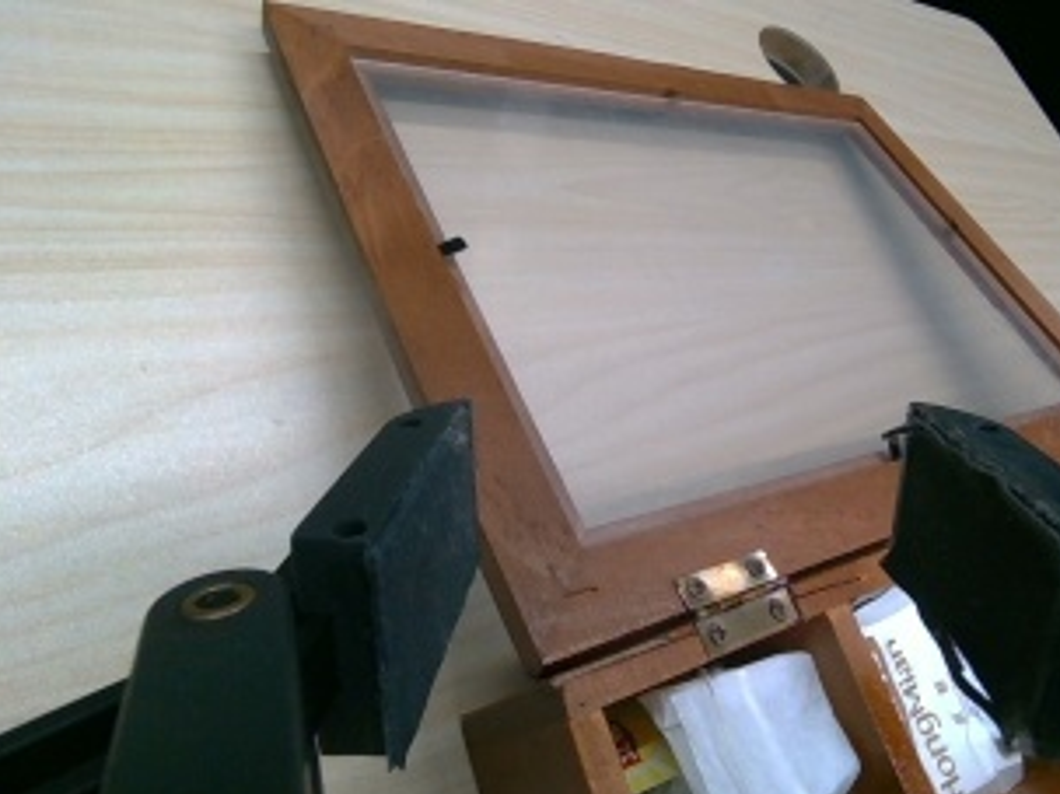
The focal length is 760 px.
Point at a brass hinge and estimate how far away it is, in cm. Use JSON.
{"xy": [736, 596], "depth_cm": 14.7}
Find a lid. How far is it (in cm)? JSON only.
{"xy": [683, 271], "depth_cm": 26.0}
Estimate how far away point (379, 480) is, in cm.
7.9
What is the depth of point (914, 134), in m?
0.400
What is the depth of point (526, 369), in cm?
20.9
